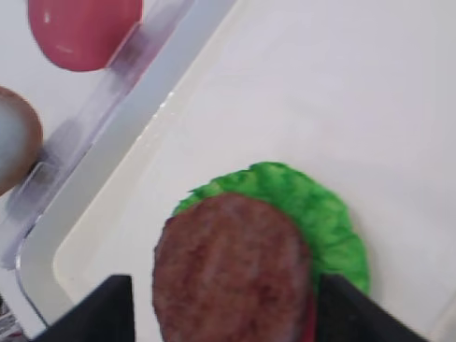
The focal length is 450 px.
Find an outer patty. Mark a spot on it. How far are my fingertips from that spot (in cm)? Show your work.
Where the fingertips would meet: pixel (224, 303), depth ≈ 12.2 cm
Outer patty: pixel (216, 308), depth ≈ 23.2 cm
Forward = object depth − fingertip depth = 23.2 − 12.2 = 11.0 cm
Right of the fingertips ≈ -0.4 cm
Down from the fingertips ≈ 2.5 cm
Distance = √(forward² + right² + down²) = √(11.0² + (-0.4)² + 2.5²) = 11.3 cm
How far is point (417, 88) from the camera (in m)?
0.247
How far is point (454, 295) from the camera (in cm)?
22.6
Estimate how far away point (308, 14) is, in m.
0.282
